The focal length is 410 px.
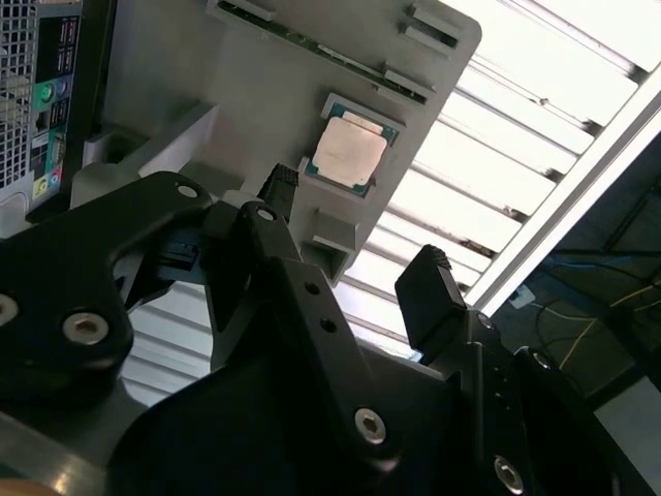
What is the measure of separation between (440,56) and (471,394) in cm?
23.7

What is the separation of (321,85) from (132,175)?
0.15 m

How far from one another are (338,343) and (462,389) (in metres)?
0.03

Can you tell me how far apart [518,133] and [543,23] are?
71 millimetres

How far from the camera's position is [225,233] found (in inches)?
4.25

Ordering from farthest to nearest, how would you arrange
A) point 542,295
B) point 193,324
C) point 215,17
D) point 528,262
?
point 542,295
point 193,324
point 528,262
point 215,17

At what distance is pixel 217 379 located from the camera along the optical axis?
0.229ft

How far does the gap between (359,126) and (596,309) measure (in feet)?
4.59

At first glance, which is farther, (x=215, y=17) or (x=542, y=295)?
(x=542, y=295)

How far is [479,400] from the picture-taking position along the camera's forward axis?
8.2cm

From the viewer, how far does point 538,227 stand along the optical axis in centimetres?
33.1

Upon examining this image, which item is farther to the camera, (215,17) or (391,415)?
(215,17)

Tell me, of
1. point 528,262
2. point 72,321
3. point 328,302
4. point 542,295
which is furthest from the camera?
point 542,295

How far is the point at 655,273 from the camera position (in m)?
1.26

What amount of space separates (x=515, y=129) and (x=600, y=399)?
1.76 meters

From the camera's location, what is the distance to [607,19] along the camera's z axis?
25.3 centimetres

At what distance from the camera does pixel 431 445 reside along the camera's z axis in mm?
75

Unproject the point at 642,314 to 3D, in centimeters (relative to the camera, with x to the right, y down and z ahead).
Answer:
(105.7, 23.4, 136.0)

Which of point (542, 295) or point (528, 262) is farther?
point (542, 295)

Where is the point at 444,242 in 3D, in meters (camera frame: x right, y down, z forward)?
(0.097, -0.002, 0.344)

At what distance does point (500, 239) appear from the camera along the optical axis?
339 mm

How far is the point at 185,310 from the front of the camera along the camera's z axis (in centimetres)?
39.6

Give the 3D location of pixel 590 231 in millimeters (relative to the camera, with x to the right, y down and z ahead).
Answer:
(781, -39, 1211)
